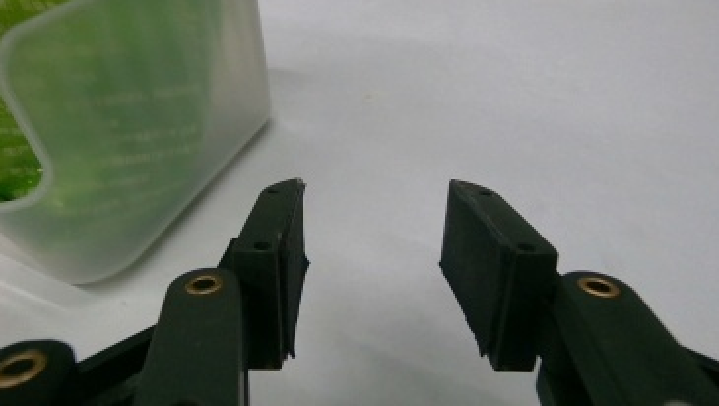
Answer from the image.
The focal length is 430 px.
> Work out how far the spot at x=261, y=0 is from the camera's viewpoint.
14.2 in
> Depth estimate for the spot at x=530, y=300, please.
3.0 in
> How much further from the camera does the spot at x=138, y=278 appear to be than the spot at x=337, y=336?
0.8 in
> What's the length of the vector from the spot at x=345, y=0 to the spot at x=197, y=188?
9.2 in
> Does the spot at x=223, y=278 appear closer to the camera than the spot at x=345, y=0 in this picture? (Y/N)
Y
> How far is the spot at x=223, y=278 to the spot at x=337, y=336?
2.8 in
